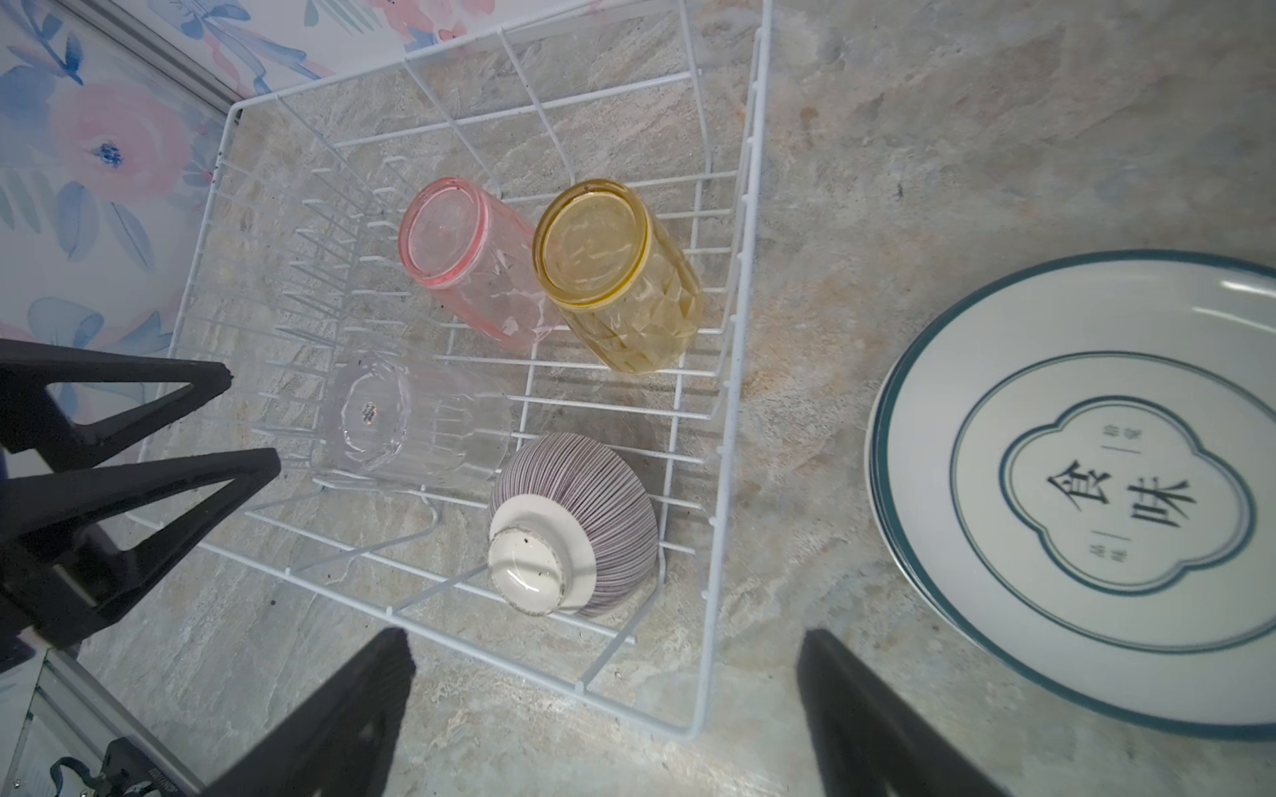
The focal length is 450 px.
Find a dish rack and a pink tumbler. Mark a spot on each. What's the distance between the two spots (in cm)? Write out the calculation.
Dish rack: at (622, 89), depth ≈ 32.8 cm
Pink tumbler: at (462, 234), depth ≈ 25.6 cm
Difference in the image plane ≈ 15.6 cm
Depth difference = 32.8 − 25.6 = 7.2 cm
Total distance = √(difference in the image plane² + depth difference²) = √(15.6² + 7.2²) = 17.2 cm
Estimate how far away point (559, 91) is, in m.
0.398
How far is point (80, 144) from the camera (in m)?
0.546
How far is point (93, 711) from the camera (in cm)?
50.6
